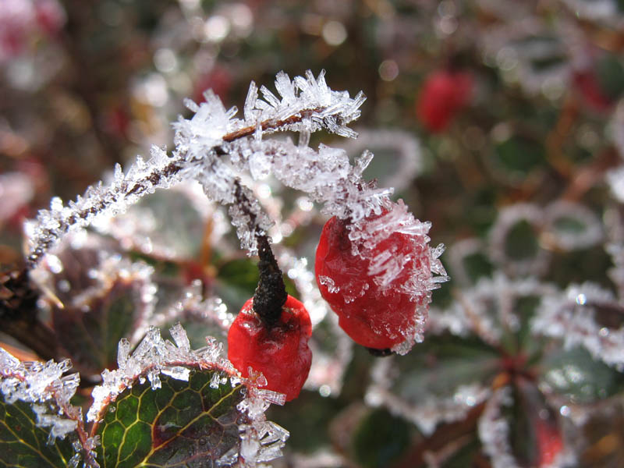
Looking through the camera, the red fruit seen at <375, 280> is about 0.047 m away.
Taking depth into account, the berry stem seen at <267, 269> and the brown stem seen at <150, 180> are 0.009 m apart.
The segment joining the red fruit seen at <375, 280> and the surface at <145, 301> has a length of 0.023 m.
Measured in 3D, the distance from the surface at <266, 358> to the surface at <332, 257> is 0.008 m.
The camera sees the surface at <332, 257> at a depth of 0.048 m.
